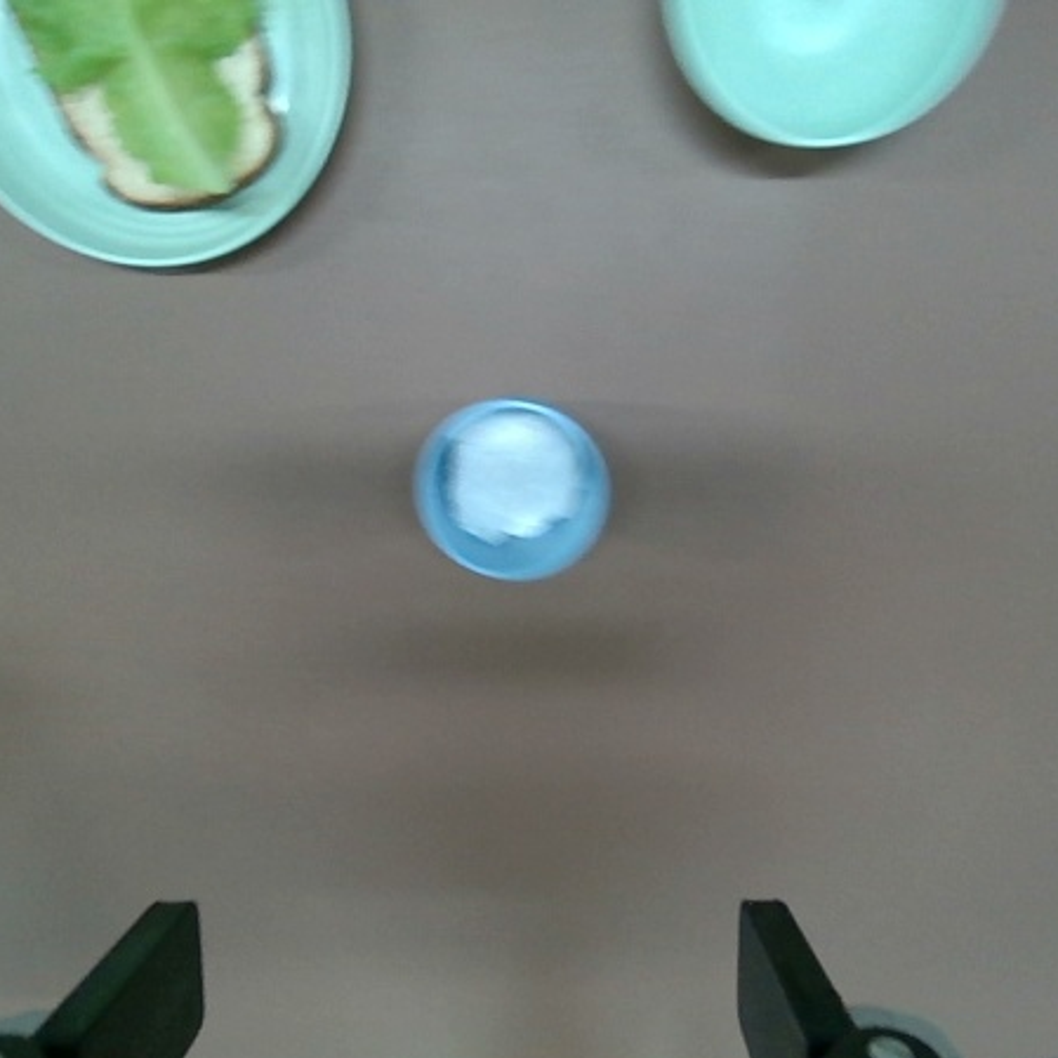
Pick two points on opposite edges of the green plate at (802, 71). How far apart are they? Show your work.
Real size ~ 12.1 cm
Edge pixels: (684, 74), (967, 74)
Size in the image = 967 - 684 = 283 px
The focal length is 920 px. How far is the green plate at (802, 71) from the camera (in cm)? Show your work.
Depth = focal length * real size / size in the image = 920 * 12.1 / 283 = 39.3 cm
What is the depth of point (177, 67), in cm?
40.9
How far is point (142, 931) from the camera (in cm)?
13.6
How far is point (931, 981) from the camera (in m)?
0.595
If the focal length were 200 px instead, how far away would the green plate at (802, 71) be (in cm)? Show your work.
Depth = focal length * real size / size in the image = 200 * 12.1 / 283 = 8.6 cm
